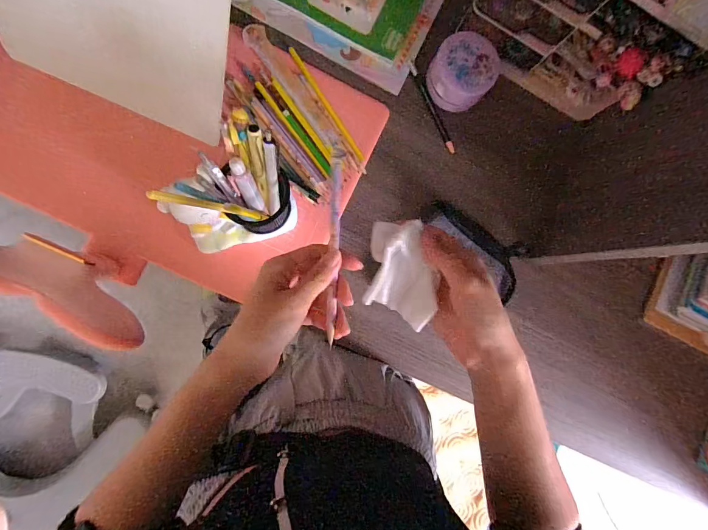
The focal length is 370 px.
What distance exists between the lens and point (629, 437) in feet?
1.825

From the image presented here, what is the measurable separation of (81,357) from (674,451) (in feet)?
4.589

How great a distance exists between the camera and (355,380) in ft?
1.352

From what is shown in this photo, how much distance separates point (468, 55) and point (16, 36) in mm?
530

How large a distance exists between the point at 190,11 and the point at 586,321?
63.1cm

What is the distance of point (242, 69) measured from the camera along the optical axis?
1.584 ft

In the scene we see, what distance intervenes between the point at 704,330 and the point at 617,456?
0.737 feet

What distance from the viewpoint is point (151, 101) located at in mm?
444

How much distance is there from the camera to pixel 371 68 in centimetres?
51.3

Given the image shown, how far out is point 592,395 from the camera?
55.1cm

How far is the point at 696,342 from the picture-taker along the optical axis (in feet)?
1.860

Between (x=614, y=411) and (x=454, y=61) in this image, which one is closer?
(x=454, y=61)

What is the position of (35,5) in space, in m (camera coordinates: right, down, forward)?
(-0.337, -0.274, 0.396)

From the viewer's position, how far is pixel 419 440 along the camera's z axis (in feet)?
1.234

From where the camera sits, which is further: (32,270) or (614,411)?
(614,411)

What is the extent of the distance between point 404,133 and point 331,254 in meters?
0.313

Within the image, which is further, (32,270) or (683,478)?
(683,478)

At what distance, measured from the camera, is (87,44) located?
411 mm

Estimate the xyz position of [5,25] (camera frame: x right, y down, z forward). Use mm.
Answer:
(-393, -270, 422)

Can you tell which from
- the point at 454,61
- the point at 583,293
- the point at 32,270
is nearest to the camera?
the point at 32,270

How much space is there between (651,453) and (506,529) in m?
0.429

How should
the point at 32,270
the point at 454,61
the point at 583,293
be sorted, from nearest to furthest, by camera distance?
the point at 32,270 < the point at 454,61 < the point at 583,293

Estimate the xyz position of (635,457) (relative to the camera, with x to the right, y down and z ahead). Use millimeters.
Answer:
(417, 285, 554)
